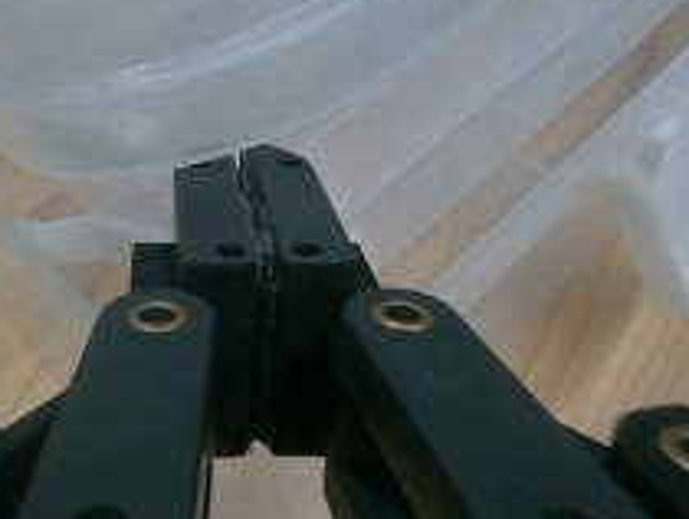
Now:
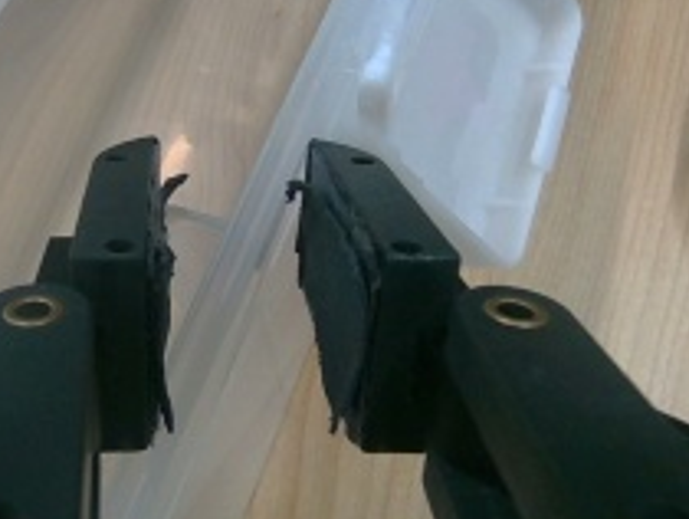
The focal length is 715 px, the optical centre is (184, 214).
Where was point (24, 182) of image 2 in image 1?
hidden
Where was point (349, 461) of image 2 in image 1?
hidden
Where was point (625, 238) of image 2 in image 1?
out of view
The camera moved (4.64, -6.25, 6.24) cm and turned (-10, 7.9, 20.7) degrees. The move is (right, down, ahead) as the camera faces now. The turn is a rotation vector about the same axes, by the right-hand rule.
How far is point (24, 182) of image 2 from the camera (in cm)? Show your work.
In image 1: hidden, so can't triangulate
Depth by eye ≈ 23.6 cm
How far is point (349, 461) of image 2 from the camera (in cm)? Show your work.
In image 1: hidden, so can't triangulate
Depth by eye ≈ 17.5 cm
